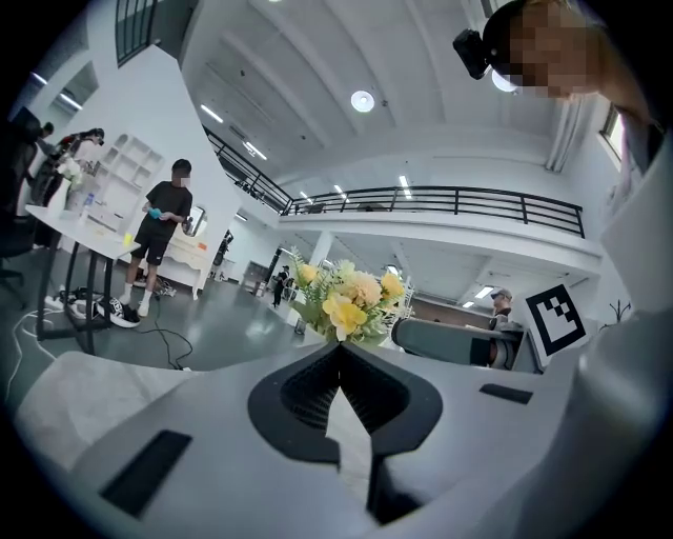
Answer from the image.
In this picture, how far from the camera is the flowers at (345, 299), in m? 0.2
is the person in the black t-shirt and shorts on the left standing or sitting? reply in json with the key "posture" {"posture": "standing"}
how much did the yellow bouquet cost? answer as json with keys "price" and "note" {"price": null, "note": "can't tell the price from the photo"}
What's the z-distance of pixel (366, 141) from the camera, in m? 4.5
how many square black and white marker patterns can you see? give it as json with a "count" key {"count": 1}
